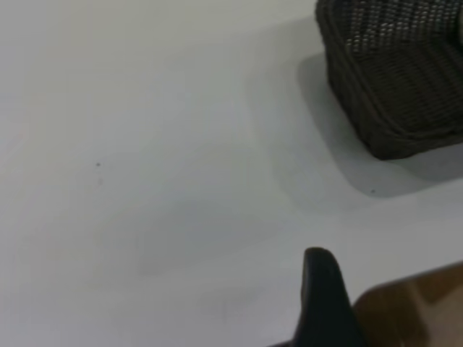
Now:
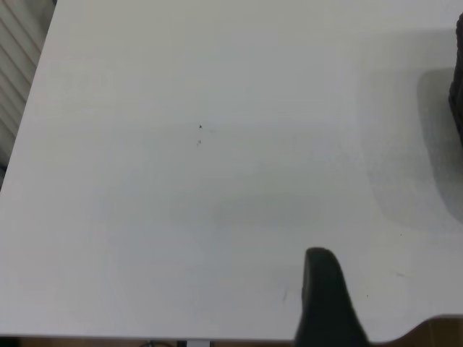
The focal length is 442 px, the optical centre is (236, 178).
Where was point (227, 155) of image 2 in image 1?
[131, 189]
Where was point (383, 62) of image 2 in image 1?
[260, 61]
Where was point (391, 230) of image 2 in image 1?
[307, 220]
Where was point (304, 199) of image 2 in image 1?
[219, 212]
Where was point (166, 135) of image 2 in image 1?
[60, 185]
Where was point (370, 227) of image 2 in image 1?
[288, 222]
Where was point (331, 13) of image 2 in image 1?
[199, 23]
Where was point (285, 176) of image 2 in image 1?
[195, 195]
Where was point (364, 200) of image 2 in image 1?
[275, 198]
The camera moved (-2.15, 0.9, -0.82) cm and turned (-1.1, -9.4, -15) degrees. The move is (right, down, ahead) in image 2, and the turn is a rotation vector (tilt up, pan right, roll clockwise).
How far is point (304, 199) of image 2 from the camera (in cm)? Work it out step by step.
In image 1: (219, 212)
Lens distortion: small
Without the rotation = (219, 212) rotated by (1.1, 9.4, 15) degrees = (284, 208)
Disparity in x = 284 - 304 = -20 px
Pixels from centre = 284 - 236 = 48 px
Depth = (focal length × move right - pixels from centre × move ahead) / disparity = (442 × (-2.15) - 48 × (-0.82)) / (-20) = (-950.3 - (-39.36)) / (-20) = -910.94 / (-20) = 45.5 cm
